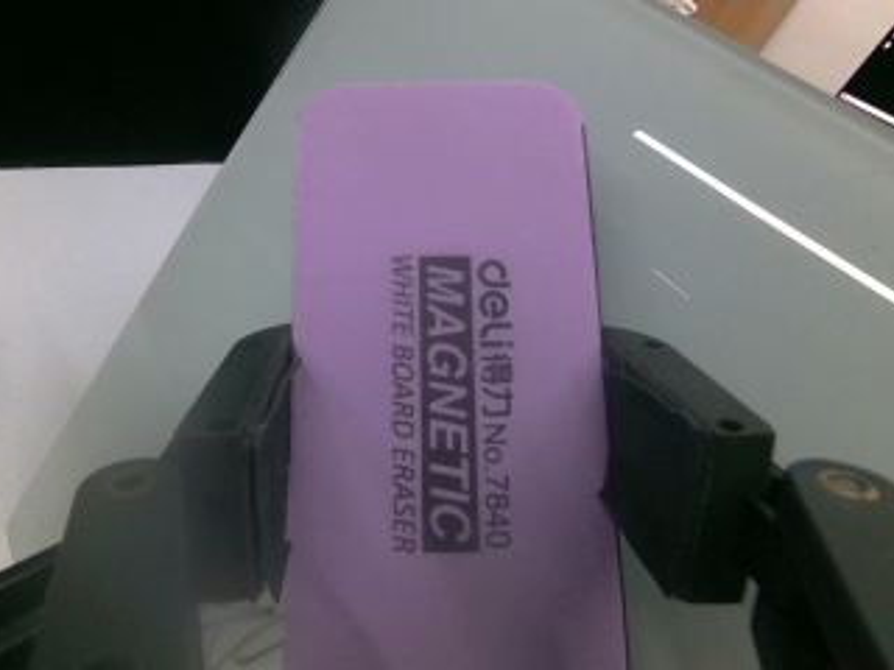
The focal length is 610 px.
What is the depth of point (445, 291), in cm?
9.0
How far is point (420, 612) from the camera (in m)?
0.09
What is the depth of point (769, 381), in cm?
12.3
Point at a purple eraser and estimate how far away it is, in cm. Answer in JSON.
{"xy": [453, 537], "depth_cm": 8.6}
